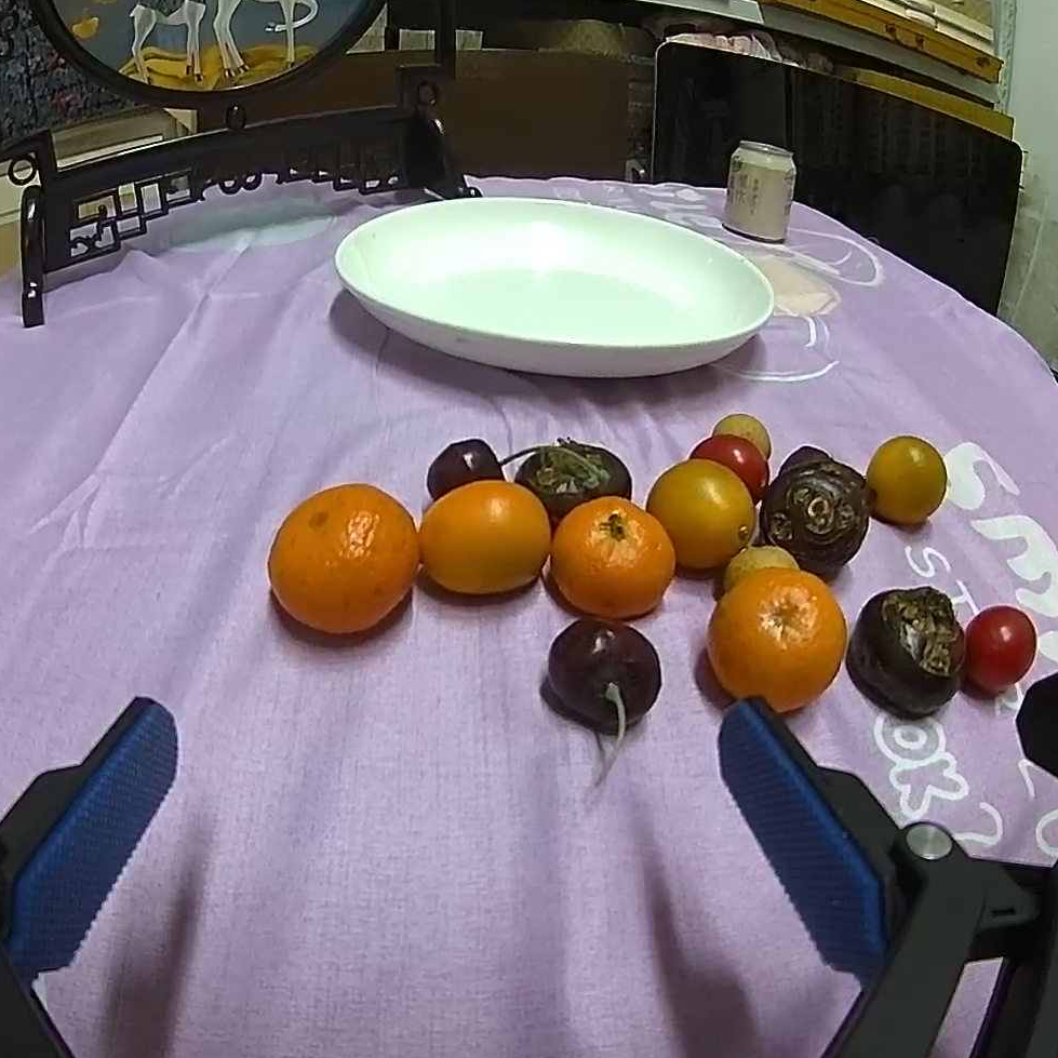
Starting from the middle of the photo, should the arm slide right or left to avoid the orange at (346, 553)?

right

To switch this shot from landscape to portrait, suppose you rotate it a quarter turn to the left, counterclockwise. Would the orange at (346, 553) then sit above or below the tangerine at (610, 549)?

below

